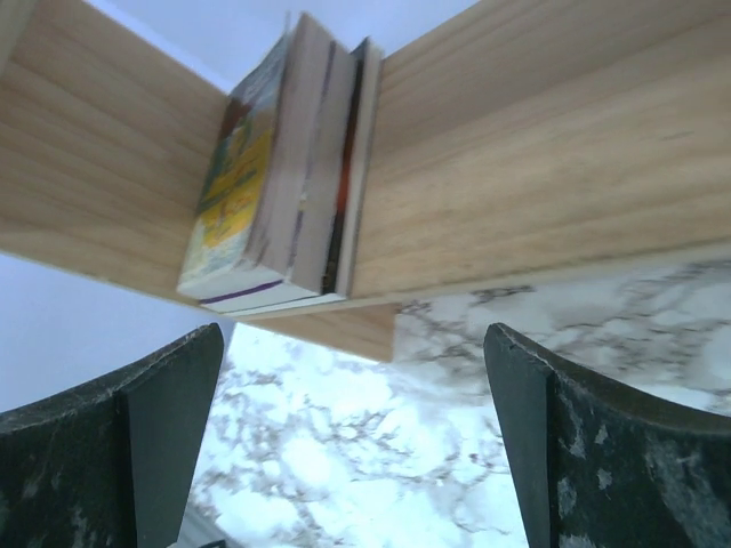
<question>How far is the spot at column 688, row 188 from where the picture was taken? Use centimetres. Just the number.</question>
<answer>17.2</answer>
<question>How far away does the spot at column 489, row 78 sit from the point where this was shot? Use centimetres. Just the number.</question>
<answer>26.6</answer>
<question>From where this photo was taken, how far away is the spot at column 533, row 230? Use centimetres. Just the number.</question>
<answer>21.3</answer>
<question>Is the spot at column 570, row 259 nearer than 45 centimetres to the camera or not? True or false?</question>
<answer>true</answer>
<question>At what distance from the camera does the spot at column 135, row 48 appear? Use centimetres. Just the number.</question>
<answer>35.9</answer>
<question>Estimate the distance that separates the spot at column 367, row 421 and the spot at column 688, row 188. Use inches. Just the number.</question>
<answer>16.9</answer>
